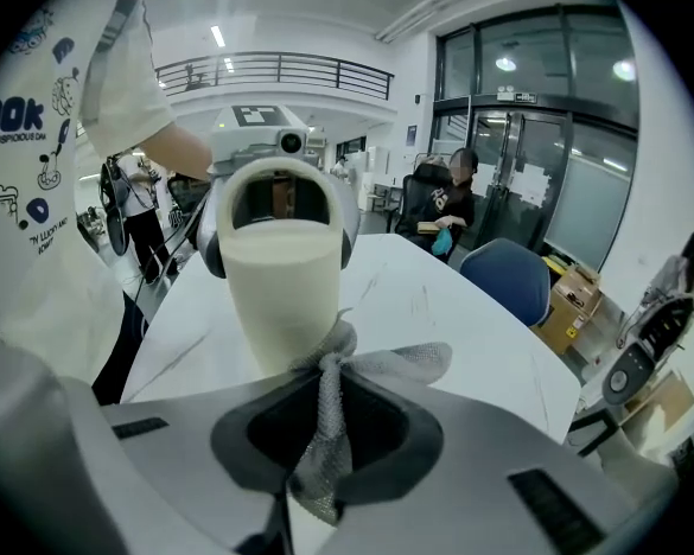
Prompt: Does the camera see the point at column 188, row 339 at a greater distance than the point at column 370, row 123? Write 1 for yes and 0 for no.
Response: 0

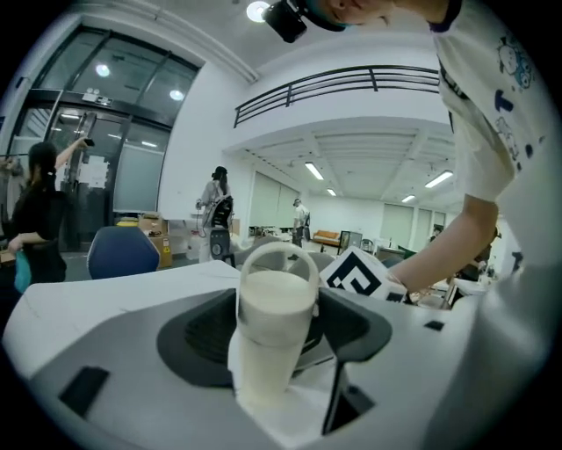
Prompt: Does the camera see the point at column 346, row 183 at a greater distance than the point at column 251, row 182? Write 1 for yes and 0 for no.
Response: 1

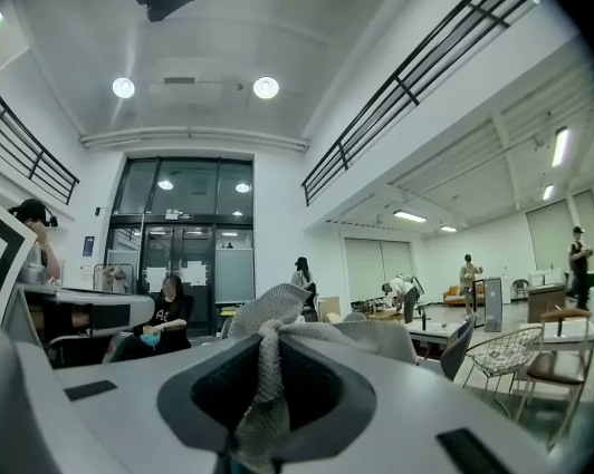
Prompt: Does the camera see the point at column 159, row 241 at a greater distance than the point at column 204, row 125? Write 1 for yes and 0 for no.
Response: 0

